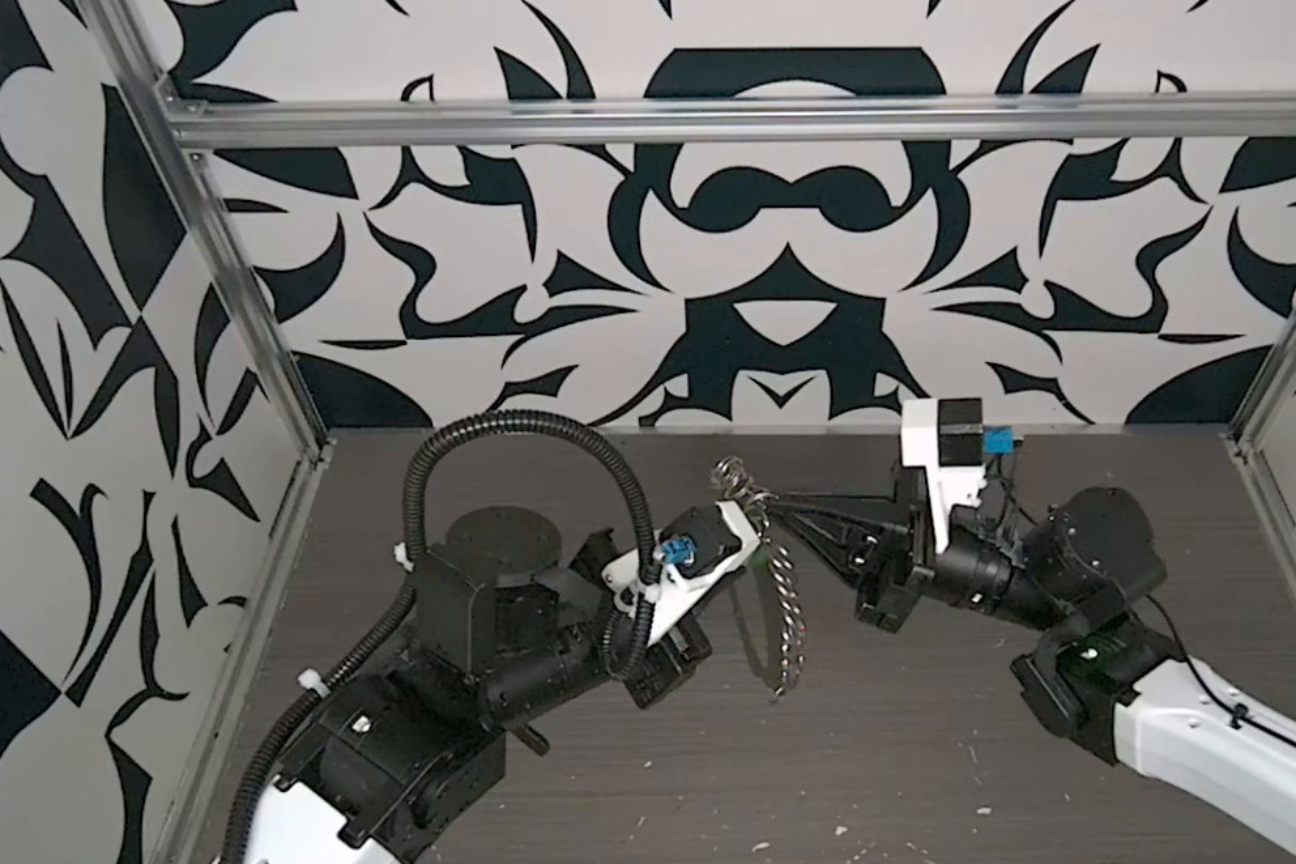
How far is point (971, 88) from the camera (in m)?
0.947
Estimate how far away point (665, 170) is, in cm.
101.4
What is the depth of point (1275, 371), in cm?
117.6
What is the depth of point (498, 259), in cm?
108.4
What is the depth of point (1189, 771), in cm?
55.8
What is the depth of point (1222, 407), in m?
1.247
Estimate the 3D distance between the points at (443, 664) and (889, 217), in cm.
75.6
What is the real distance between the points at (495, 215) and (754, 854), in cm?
69.3
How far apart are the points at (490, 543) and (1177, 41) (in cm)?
81.1
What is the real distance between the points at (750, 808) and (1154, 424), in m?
0.735
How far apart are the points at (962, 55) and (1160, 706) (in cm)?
65.2
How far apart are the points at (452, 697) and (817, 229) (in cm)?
73.0
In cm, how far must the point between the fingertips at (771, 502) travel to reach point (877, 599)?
9.0
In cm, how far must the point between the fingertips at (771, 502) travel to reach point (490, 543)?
20.2
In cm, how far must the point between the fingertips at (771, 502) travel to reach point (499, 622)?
20.8
